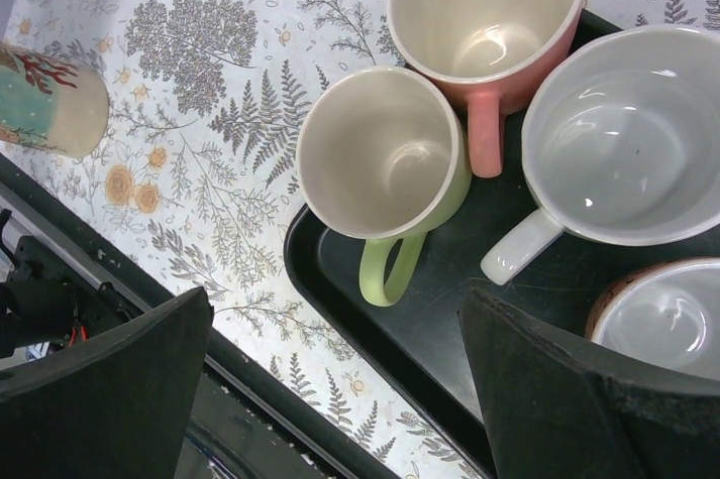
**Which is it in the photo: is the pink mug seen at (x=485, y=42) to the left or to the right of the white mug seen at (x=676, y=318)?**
left

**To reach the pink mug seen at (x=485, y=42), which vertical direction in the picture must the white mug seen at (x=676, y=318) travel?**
up

